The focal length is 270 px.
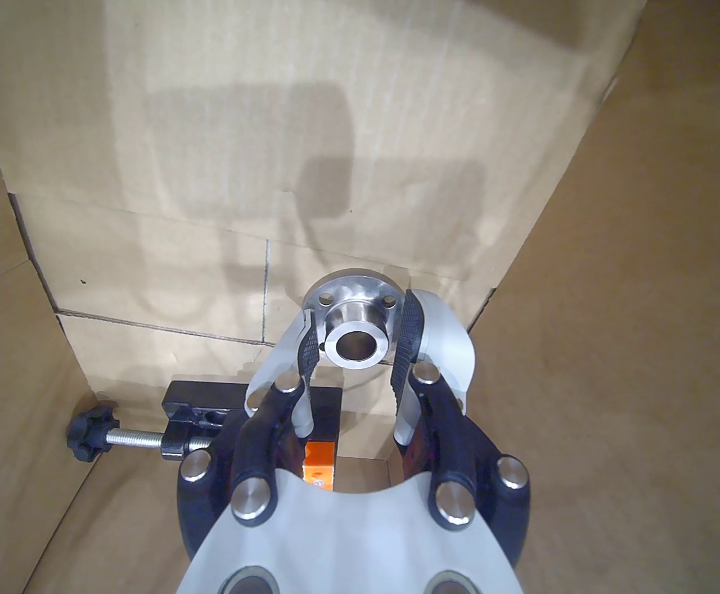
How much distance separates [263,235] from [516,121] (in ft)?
0.384

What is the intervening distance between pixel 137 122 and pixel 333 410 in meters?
0.180

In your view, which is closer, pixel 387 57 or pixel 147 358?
pixel 387 57

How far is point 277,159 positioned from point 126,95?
0.059 metres

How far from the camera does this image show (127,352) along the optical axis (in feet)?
0.535

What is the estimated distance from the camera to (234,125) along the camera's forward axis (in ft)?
0.333

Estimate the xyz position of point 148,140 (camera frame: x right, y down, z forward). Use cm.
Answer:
(-8.1, -6.5, 10.3)

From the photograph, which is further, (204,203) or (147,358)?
(147,358)

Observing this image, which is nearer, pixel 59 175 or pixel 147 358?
pixel 59 175

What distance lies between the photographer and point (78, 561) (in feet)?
0.491

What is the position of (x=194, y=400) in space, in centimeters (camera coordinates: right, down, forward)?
(-10.0, 6.1, 17.3)

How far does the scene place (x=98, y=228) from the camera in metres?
0.122

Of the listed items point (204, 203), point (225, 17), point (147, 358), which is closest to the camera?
point (225, 17)

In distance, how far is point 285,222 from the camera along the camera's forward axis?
125 millimetres

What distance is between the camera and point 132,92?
0.093 m

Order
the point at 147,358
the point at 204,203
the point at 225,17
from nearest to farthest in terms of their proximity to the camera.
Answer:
the point at 225,17, the point at 204,203, the point at 147,358

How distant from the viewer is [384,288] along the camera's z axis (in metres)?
0.129

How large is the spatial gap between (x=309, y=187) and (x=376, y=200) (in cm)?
3.0

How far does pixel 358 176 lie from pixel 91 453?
0.760 ft

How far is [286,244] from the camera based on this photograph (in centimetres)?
13.1

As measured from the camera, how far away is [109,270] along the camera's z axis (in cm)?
13.4

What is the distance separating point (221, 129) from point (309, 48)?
44 millimetres

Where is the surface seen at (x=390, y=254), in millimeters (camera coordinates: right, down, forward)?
(17, -23, 135)
